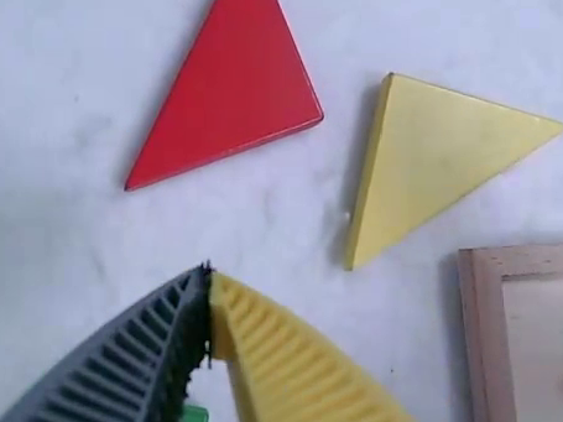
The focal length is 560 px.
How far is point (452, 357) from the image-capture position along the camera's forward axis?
18.8 cm

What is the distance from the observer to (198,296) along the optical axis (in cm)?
11.7

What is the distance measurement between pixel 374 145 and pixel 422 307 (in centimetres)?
5.5

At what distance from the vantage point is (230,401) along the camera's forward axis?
17.1cm

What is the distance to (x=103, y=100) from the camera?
0.171 m

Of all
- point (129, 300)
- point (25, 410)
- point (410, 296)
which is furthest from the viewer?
point (410, 296)

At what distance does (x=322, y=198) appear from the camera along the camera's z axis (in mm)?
184

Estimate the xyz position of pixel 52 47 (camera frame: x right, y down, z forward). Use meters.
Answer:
(-0.071, -0.051, 0.169)

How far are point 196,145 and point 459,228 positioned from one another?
0.306 ft

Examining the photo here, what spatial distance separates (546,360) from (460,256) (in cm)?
4.6

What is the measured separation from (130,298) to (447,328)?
10.2 cm

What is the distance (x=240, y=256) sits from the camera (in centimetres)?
17.6

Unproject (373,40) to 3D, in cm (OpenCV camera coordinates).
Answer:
(3.2, -5.9, 19.4)

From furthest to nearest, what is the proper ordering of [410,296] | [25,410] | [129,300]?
1. [410,296]
2. [129,300]
3. [25,410]

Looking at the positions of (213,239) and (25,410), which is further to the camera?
(213,239)

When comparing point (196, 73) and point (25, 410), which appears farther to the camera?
point (196, 73)

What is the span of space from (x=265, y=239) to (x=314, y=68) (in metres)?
0.060

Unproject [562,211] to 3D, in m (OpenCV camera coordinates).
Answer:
(0.098, 0.000, 0.203)

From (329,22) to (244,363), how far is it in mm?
131

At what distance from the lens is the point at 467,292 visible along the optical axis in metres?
0.186

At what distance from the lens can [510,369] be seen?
18.6cm

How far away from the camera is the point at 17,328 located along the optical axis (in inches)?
6.27

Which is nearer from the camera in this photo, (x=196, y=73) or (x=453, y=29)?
(x=196, y=73)
